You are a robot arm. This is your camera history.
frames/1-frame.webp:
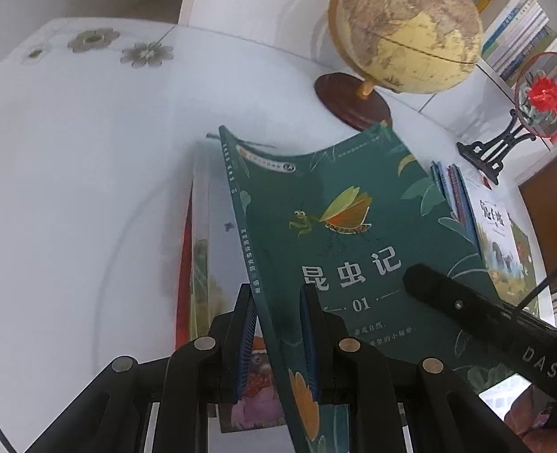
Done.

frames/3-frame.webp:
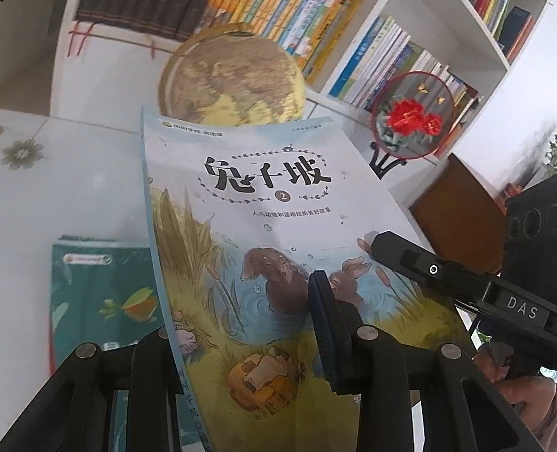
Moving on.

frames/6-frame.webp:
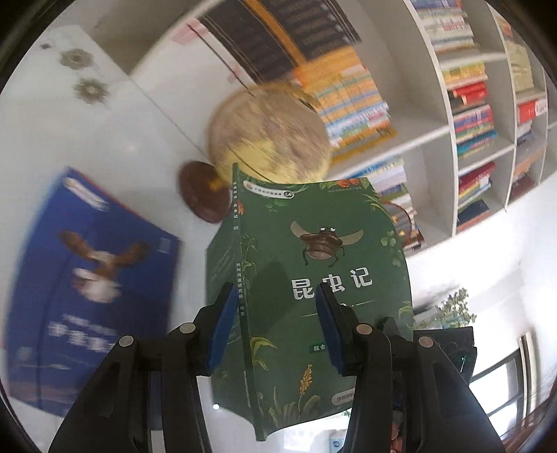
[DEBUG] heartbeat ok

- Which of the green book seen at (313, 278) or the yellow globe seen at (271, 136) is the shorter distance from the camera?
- The green book
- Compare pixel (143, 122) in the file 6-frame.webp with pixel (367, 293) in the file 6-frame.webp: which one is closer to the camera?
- Pixel (367, 293) in the file 6-frame.webp
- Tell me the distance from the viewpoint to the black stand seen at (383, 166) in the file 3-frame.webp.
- Around 62.9 centimeters
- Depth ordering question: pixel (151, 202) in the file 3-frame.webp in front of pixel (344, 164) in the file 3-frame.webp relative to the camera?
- Yes
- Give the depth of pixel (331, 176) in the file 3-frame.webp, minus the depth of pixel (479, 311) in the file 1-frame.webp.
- 8.4 centimeters
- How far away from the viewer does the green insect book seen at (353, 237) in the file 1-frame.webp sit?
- Around 17.2 centimeters
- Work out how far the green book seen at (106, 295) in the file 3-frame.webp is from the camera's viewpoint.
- Around 24.1 centimeters
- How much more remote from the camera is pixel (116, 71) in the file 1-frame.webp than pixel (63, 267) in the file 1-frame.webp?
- Around 10.3 centimeters
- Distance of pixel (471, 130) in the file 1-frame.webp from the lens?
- Around 50.2 centimeters
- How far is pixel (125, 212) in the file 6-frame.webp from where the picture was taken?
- Around 19.1 centimeters
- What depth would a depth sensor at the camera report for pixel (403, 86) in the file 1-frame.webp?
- Around 27.4 centimeters
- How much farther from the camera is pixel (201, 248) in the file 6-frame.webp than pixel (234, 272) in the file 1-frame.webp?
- 15.3 centimeters
